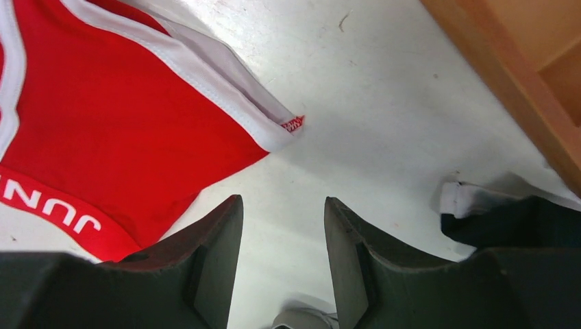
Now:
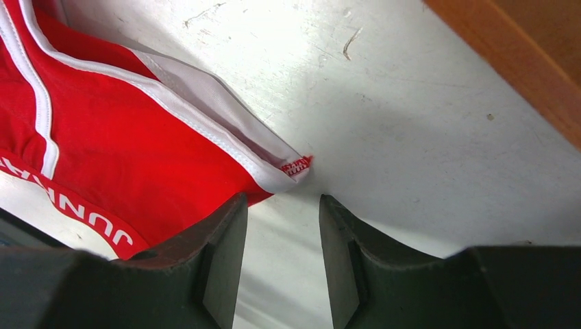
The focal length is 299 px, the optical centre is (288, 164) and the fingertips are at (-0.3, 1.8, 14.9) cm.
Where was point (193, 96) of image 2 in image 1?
[209, 60]
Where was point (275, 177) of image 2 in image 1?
[277, 135]
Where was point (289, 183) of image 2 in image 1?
[286, 138]
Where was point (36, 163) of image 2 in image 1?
out of view
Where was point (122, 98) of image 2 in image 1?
[128, 62]
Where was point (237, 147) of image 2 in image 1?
[246, 108]
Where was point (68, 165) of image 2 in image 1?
[28, 143]
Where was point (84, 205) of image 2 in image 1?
[41, 190]
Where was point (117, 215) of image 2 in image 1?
[83, 198]
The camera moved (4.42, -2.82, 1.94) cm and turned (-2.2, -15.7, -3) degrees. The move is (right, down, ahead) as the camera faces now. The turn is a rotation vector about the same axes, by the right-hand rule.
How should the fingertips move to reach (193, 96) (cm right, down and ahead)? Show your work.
Match in image 1: (209, 60)
Lens distortion: small
Without the rotation = (209, 60) rotated by (2.2, 15.7, 3) degrees = (298, 49)
Parallax in x = 298 - 193 = 105 px
Pixels from centre = 298 - 288 = 10 px
Depth = (focal length * move right - pixels from centre * move ahead) / parallax = (299 * 4.42 - 10 * 1.94) / 105 = (1321.58 - 19.4) / 105 = 1302.18 / 105 = 12.4 cm
Right of the camera = (x - centre x) * depth / focal length = (193 - 288) * 12.4 / 299 = -3.9 cm
Down from the camera = (y - centre y) * depth / focal length = (96 - 164) * 12.4 / 299 = -2.8 cm
Offset = (right, down, depth) - fingertips = (-3.9, -2.8, 12.4) - (-0.3, 1.8, 14.9) = (-3.6, -4.6, -2.5) cm
Between the fingers? no
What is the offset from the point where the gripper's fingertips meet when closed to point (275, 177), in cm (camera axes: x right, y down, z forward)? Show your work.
Match in image 1: (277, 135)
Lens distortion: small
Without the rotation = (277, 135) rotated by (2.2, 15.7, 3) degrees = (362, 124)
Parallax in x = 362 - 275 = 87 px
Pixels from centre = 362 - 288 = 74 px
Depth = (focal length * move right - pixels from centre * move ahead) / parallax = (299 * 4.42 - 74 * 1.94) / 87 = (1321.58 - 143.56) / 87 = 1178.02 / 87 = 13.5 cm
Right of the camera = (x - centre x) * depth / focal length = (275 - 288) * 13.5 / 299 = -0.6 cm
Down from the camera = (y - centre y) * depth / focal length = (177 - 164) * 13.5 / 299 = 0.6 cm
Offset = (right, down, depth) - fingertips = (-0.6, 0.6, 13.5) - (-0.3, 1.8, 14.9) = (-0.3, -1.2, -1.4) cm
Between the fingers? maybe
